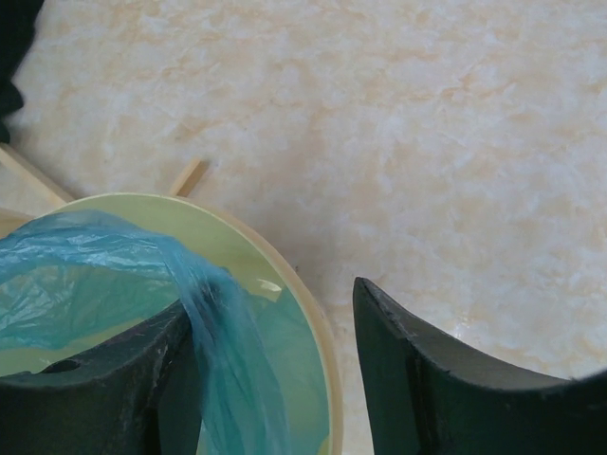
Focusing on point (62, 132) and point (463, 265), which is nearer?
point (463, 265)

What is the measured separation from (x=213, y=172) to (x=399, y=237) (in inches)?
9.05

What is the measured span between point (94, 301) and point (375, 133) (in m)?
0.346

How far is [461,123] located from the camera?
455mm

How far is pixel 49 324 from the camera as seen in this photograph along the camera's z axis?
22.8cm

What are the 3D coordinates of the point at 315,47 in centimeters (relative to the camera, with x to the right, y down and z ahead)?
(1.4, -22.1, 50.4)

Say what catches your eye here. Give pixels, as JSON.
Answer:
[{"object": "bag", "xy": [37, 275]}]

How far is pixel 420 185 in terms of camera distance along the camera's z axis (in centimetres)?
44.9

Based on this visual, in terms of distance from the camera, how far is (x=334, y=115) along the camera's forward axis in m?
0.481

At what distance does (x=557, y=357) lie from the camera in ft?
1.289

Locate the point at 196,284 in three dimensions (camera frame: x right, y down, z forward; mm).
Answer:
(-35, 19, 132)

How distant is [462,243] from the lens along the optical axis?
1.407ft

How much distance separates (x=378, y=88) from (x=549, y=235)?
24.3cm

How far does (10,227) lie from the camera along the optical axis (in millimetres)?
306

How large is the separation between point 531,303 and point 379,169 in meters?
0.206

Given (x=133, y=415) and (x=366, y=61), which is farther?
(x=366, y=61)

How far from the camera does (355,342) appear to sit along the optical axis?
16.76 inches

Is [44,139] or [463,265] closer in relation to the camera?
[463,265]
